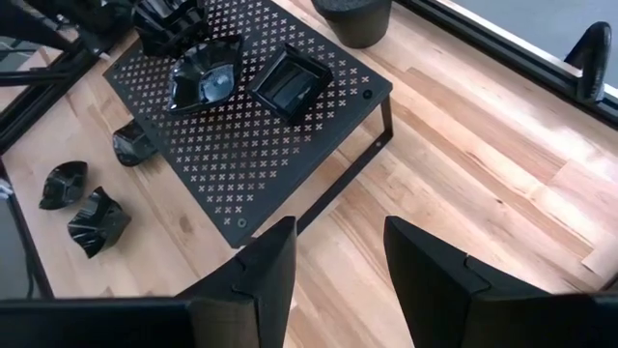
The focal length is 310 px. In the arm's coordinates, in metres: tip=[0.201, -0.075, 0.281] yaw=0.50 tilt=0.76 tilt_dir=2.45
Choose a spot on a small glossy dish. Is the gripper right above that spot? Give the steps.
Small glossy dish: pixel (207, 71)
Spot straight below the gripper: (406, 267)
Offset right in the picture ≈ -0.175 m
Offset up in the picture ≈ 0.195 m
Picture right, in the arm's axes = (cos(yaw), sin(yaw)) = (cos(0.50), sin(0.50)) = (0.878, 0.479)
Picture up, in the arm's axes = (-sin(yaw), cos(yaw)) = (-0.479, 0.878)
Move = offset right × picture right + offset up × picture up = -0.175 × (0.878, 0.479) + 0.195 × (-0.479, 0.878) = (-0.247, 0.087) m
Goal = tip + move = (0.201, -0.075) + (-0.247, 0.087) = (-0.046, 0.012) m
Distance to move = √((-0.247)² + 0.087²) = 0.262 m
Lined up (within 0.02 m)? 0.262 ≥ 0.02, so no
